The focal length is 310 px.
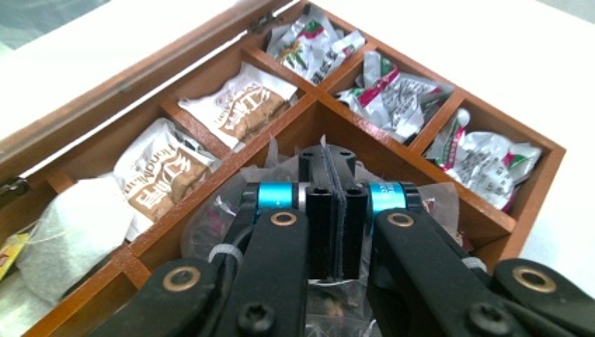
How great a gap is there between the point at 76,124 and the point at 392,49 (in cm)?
18.3

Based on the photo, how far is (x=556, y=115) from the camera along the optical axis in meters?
0.248

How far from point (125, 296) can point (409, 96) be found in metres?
0.180

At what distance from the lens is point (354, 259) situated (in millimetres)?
91

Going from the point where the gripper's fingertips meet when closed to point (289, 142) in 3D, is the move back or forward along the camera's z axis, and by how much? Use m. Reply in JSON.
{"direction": "forward", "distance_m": 0.059}

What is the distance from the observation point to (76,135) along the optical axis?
0.483 feet

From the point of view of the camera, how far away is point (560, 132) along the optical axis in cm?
23.9

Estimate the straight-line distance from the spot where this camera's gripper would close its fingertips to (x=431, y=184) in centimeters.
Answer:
6.2

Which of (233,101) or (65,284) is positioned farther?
(233,101)

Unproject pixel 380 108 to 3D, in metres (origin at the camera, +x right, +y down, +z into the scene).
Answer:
(0.049, -0.035, 0.179)

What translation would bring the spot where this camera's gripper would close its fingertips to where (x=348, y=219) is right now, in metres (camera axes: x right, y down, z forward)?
(0.005, 0.007, -0.025)

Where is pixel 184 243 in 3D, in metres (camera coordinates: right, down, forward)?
(-0.050, 0.033, 0.135)

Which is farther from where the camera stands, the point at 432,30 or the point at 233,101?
the point at 432,30

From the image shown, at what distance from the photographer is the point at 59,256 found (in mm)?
127

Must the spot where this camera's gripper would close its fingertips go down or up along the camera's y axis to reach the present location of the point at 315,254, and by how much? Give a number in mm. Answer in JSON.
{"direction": "down", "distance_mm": 18}

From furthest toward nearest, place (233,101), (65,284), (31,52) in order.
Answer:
(31,52) > (233,101) > (65,284)

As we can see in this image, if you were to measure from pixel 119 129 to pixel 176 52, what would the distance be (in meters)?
0.050

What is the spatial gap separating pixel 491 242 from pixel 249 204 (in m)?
0.127

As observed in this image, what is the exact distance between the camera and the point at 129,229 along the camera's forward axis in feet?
0.435

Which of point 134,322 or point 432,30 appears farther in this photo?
point 432,30

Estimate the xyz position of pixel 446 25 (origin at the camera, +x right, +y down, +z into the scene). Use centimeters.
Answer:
(14.7, -14.1, 29.8)

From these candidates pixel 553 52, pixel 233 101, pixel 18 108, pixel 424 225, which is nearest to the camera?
pixel 424 225

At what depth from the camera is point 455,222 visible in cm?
13.7

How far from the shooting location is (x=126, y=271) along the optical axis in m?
0.125

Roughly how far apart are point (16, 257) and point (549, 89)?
38.2 centimetres

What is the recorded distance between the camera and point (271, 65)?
186mm

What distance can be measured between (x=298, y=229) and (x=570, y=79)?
329 mm
